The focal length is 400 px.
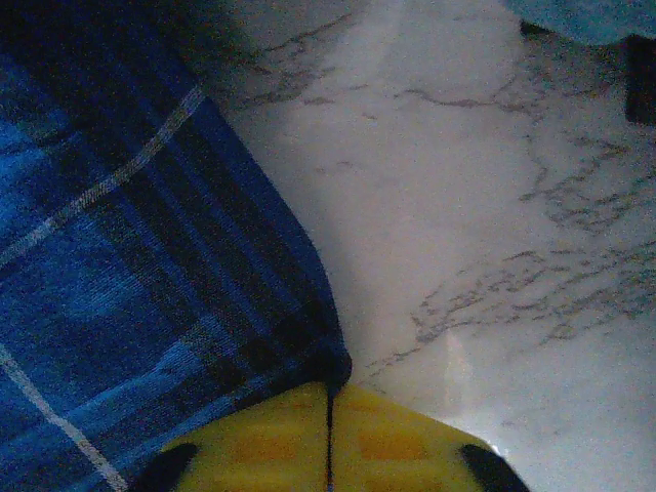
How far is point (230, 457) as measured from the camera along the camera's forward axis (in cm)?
6.1

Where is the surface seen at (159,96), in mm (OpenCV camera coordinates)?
(-34, -31, 80)

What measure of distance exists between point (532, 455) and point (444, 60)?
92mm

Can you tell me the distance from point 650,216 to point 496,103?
0.042 metres

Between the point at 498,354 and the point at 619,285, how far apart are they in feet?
0.099

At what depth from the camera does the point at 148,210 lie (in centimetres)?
8.5

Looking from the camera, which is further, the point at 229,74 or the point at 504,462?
the point at 229,74

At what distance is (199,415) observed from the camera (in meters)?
0.092

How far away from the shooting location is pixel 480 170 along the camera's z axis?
0.084 meters

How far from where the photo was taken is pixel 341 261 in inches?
3.48

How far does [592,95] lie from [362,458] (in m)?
0.082

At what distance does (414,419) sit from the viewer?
72mm

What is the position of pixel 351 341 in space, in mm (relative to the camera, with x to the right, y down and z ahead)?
(5, 21, 92)

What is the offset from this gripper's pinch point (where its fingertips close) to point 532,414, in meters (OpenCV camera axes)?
(0.047, 0.003, 0.001)

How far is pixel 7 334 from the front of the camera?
8.9cm

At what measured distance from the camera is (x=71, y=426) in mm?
93

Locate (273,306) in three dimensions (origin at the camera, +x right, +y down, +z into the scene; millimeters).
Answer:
(-12, 13, 88)

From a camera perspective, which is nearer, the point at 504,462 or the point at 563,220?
the point at 504,462

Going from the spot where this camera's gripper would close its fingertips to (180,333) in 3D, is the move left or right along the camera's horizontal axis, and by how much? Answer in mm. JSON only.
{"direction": "left", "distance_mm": 33}

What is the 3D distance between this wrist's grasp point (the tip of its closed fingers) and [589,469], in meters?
0.065

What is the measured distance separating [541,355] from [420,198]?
46 millimetres

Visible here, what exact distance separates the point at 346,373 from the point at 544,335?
0.149 ft

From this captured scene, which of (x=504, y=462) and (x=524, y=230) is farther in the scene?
(x=524, y=230)

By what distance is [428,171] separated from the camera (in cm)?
8.5
